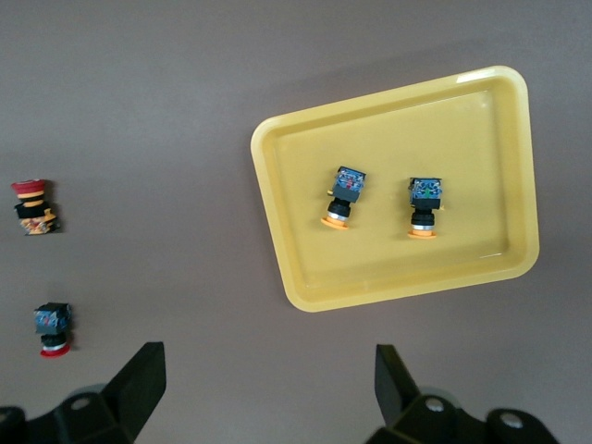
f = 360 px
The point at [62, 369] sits 58.2 centimetres from the camera.
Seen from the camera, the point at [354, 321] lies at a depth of 52.2 centimetres.
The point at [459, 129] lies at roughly 45.1 centimetres from the camera.
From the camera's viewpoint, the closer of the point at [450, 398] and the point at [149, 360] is the point at [149, 360].
